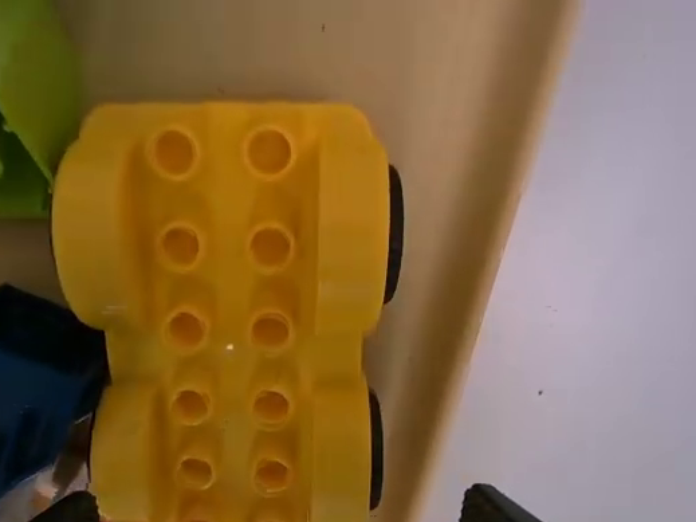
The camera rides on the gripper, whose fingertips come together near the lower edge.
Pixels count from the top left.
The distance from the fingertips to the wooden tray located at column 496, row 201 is 8 cm.
